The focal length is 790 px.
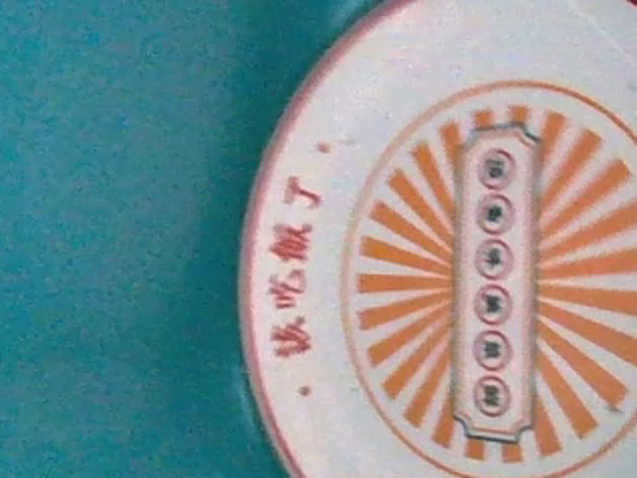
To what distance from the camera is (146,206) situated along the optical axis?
26.7cm

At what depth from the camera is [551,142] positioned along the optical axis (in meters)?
0.208

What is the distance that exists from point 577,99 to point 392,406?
0.339ft

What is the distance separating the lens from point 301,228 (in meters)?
0.264

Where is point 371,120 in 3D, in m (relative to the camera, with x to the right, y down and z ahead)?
(0.017, -0.037, 0.248)

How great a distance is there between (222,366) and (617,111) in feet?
0.566

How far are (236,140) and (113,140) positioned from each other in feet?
0.146

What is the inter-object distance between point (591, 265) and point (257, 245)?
4.62 inches

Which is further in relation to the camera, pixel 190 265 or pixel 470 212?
pixel 190 265

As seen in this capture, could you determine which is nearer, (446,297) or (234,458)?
(446,297)

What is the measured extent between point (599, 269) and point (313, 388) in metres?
0.101

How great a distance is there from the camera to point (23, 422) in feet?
0.794

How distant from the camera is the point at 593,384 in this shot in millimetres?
194

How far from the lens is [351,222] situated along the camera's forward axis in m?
0.252

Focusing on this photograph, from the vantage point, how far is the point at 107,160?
0.254 meters

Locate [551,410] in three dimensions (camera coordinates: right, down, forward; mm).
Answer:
(61, 45, 202)

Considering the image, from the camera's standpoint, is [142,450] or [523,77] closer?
[523,77]

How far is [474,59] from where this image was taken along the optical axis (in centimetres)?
22.4

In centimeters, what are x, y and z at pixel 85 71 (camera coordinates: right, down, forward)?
(-6.8, -4.9, 24.0)

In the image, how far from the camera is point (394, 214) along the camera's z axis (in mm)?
242

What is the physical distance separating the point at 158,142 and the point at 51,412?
9.2 cm
